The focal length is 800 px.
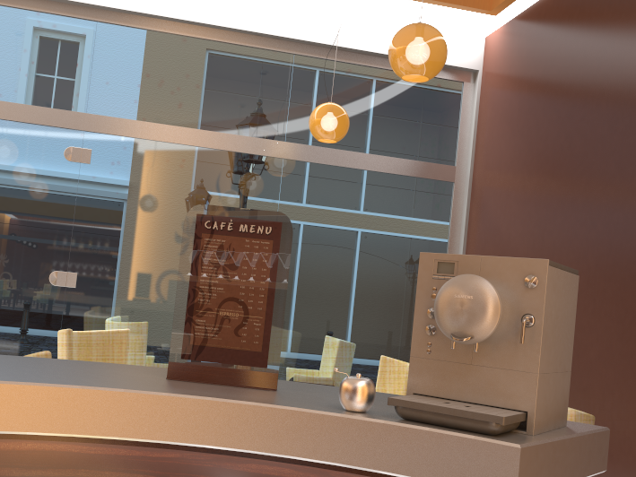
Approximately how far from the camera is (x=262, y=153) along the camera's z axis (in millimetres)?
6669

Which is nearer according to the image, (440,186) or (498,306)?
(498,306)

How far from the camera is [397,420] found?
153cm

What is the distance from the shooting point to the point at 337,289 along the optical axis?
267 inches

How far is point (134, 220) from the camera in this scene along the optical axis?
640 centimetres

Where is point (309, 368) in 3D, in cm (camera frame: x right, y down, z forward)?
(-8, 109, 667)

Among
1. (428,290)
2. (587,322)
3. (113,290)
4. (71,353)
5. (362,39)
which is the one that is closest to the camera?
(428,290)

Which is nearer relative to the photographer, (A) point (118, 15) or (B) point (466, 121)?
(A) point (118, 15)

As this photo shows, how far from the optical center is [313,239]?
6.74 metres

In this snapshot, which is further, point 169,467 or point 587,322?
point 587,322

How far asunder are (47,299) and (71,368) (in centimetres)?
466

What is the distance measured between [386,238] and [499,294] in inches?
211

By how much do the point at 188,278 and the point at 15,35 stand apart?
517 cm

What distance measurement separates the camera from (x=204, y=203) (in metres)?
6.54

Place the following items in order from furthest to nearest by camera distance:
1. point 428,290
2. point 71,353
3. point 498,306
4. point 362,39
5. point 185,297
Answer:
point 362,39 → point 71,353 → point 185,297 → point 428,290 → point 498,306

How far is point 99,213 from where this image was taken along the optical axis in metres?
6.34

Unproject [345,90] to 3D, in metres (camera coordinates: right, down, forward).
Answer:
(0.24, -1.27, 6.88)

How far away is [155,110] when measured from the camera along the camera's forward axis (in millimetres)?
6487

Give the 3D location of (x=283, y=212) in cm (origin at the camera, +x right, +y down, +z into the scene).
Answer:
(-29, -22, 669)

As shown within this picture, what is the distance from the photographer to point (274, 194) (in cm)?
669

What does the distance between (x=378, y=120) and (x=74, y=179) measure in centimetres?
261

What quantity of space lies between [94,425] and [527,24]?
18.5 ft

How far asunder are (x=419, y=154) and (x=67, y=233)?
3.05 metres
